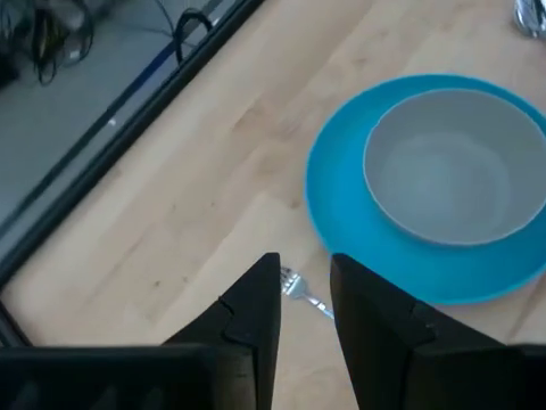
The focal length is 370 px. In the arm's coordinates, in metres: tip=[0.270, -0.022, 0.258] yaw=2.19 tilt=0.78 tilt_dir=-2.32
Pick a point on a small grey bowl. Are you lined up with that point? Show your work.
Small grey bowl: pixel (458, 155)
Spot straight below the gripper: (341, 337)
Error right in the image ~ 0.135 m
Error up in the image ~ 0.175 m
Image right, in the arm's axes = (cos(yaw), sin(yaw)) = (cos(2.19), sin(2.19)) = (-0.580, 0.814)
Image up, in the arm's axes = (-sin(yaw), cos(yaw)) = (-0.814, -0.580)
Move = error right * image right + error up * image up = 0.135 * (-0.580, 0.814) + 0.175 * (-0.814, -0.580) = (-0.221, 0.008) m
New position = tip + move = (0.270, -0.022) + (-0.221, 0.008) = (0.049, -0.014) m
Length of the move = sqrt((-0.221)**2 + 0.008**2) = 0.221 m
Lined up (within 0.02 m)? 0.221 >= 0.02, so no
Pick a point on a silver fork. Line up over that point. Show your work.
Silver fork: pixel (295, 286)
Spot straight below the gripper: (341, 337)
Error right in the image ~ -0.044 m
Error up in the image ~ 0.051 m
Image right, in the arm's axes = (cos(yaw), sin(yaw)) = (cos(2.19), sin(2.19)) = (-0.580, 0.814)
Image up, in the arm's axes = (-sin(yaw), cos(yaw)) = (-0.814, -0.580)
Move = error right * image right + error up * image up = -0.044 * (-0.580, 0.814) + 0.051 * (-0.814, -0.580) = (-0.016, -0.065) m
New position = tip + move = (0.270, -0.022) + (-0.016, -0.065) = (0.254, -0.087) m
Length of the move = sqrt((-0.016)**2 + (-0.065)**2) = 0.067 m
Lined up before the move (within 0.02 m)? 0.067 >= 0.02, so no
